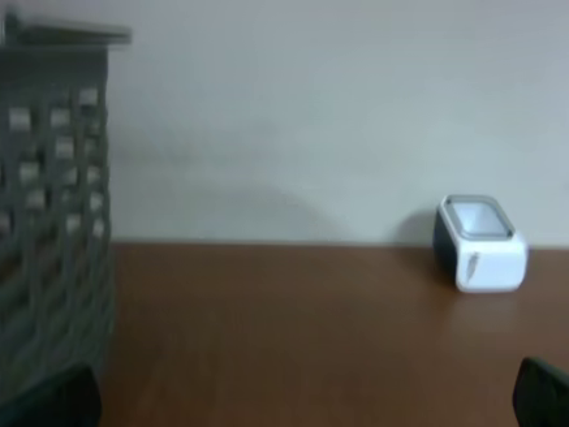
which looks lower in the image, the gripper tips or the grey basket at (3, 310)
the gripper tips

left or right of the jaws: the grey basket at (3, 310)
left

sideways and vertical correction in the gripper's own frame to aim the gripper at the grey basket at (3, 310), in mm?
151 left; 52 down

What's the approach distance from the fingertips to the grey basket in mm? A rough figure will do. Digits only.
99

